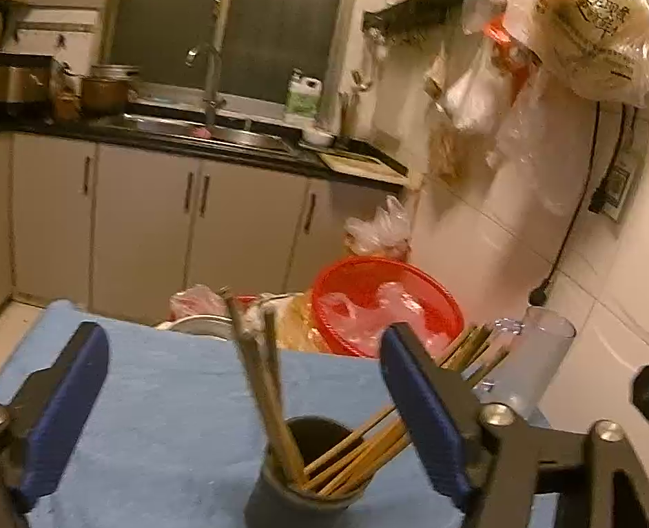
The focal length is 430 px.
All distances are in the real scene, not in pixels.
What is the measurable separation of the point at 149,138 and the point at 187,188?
0.22 meters

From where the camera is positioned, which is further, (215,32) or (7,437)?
(215,32)

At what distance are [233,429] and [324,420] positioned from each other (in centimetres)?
13.4

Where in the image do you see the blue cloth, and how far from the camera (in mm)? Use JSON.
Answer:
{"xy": [146, 445], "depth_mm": 353}

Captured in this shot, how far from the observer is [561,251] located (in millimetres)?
703

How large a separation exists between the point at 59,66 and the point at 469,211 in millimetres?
1669

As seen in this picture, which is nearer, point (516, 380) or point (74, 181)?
point (516, 380)

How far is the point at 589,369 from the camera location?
1.977 feet

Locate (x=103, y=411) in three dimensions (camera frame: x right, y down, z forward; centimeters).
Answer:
(-21.4, 15.7, 36.8)

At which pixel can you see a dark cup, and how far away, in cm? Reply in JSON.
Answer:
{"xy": [295, 504], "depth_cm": 26.2}

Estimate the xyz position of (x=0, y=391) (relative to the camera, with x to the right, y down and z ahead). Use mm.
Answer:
(-318, 144, 324)

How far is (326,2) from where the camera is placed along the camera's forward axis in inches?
69.09

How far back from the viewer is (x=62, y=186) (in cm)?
128.3

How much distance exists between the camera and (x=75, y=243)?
1.39 m

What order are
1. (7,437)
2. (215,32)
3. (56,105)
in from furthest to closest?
(215,32) > (56,105) > (7,437)

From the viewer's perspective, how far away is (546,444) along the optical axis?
0.269 ft

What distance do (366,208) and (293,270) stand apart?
0.35 m

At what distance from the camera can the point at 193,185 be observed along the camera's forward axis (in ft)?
4.50

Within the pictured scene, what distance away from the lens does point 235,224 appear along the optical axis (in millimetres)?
1459
